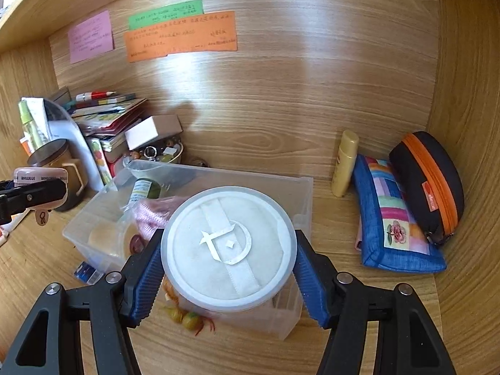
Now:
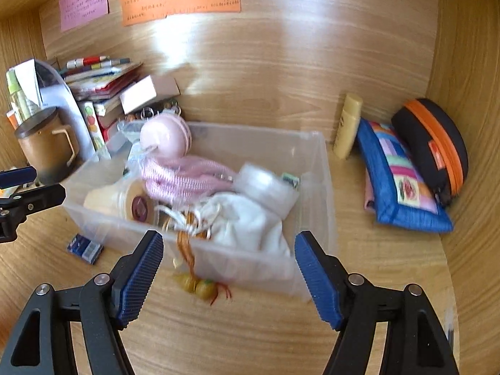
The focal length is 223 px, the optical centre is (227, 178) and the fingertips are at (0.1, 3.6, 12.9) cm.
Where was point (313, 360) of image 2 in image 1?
out of view
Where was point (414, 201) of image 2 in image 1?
[403, 244]
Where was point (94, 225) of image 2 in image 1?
[98, 258]
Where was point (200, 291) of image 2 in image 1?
[186, 323]
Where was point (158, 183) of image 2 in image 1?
[150, 226]
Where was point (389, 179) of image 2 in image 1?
[377, 222]
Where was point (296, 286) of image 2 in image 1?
[273, 326]
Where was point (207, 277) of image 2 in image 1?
[193, 311]
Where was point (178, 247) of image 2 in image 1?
[165, 289]
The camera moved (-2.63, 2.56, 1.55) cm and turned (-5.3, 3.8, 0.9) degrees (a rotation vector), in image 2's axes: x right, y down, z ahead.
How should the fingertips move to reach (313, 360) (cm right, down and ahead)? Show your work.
Same point in image 1: out of view, so can't triangulate
Estimated depth ≈ 12.5 cm
Right of the camera ≈ 7.0 cm
Down from the camera ≈ 14.7 cm
From the fingertips = (right, down, depth) - fingertips = (7.0, 14.7, 12.5) - (0.1, 3.6, 12.9) = (6.9, 11.1, -0.4) cm
Between the fingers? no
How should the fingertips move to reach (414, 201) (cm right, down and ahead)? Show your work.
Same point in image 1: (403, 244)
Lens distortion: too large to triangulate
Estimated depth ≈ 17.6 cm
Right of the camera ≈ 20.1 cm
Down from the camera ≈ 2.5 cm
From the fingertips = (right, down, depth) - fingertips = (20.1, 2.5, 17.6) - (0.1, 3.6, 12.9) = (20.0, -1.1, 4.7) cm
Between the fingers? no
